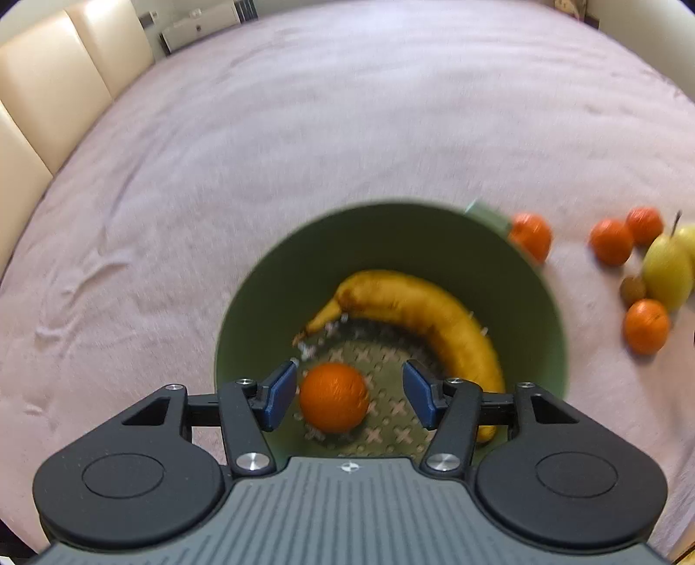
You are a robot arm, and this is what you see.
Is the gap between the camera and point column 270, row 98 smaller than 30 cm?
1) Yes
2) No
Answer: 2
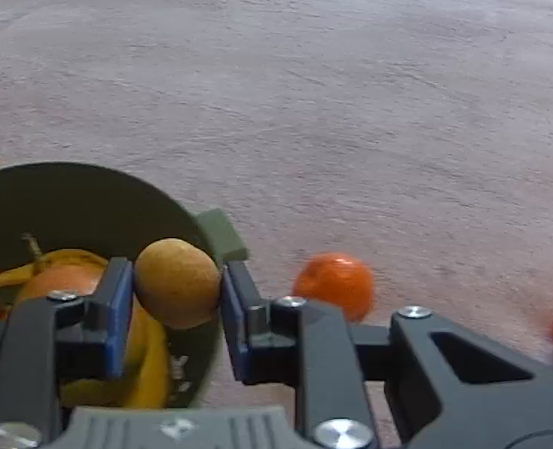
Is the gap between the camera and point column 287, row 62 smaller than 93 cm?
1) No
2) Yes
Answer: 2
